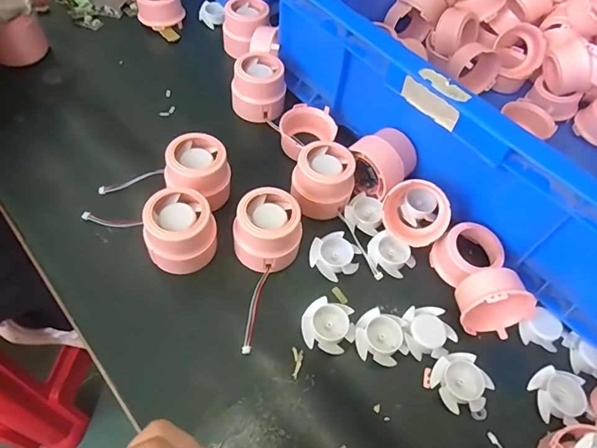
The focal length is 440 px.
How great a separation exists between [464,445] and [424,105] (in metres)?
0.241

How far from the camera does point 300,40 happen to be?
424 mm

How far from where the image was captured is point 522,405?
12.48 inches

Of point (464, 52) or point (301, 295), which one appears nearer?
point (301, 295)

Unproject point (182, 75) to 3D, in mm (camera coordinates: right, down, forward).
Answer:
(-125, -161, 475)

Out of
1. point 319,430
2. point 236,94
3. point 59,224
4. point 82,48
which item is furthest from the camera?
point 82,48

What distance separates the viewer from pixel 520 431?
307 millimetres

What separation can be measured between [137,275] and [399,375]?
0.212 metres

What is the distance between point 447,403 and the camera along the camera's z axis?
0.308m

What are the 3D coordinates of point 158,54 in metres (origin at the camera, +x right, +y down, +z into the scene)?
(-0.155, -0.188, 0.486)

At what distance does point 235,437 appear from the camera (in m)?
0.287

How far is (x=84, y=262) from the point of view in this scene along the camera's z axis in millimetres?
341

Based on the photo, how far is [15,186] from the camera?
1.233ft

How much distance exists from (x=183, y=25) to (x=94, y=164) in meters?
0.221

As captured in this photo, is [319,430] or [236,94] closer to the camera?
[319,430]

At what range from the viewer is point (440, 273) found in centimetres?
36.3

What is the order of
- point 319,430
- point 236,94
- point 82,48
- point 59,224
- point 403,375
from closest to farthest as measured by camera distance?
point 319,430
point 403,375
point 59,224
point 236,94
point 82,48

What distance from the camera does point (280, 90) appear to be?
0.436 m

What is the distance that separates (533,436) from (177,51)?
49.4cm

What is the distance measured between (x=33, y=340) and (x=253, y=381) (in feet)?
2.273

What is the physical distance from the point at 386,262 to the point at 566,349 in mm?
151

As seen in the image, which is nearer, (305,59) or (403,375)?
(403,375)

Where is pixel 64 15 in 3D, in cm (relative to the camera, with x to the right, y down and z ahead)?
(-27.0, -24.1, 50.7)
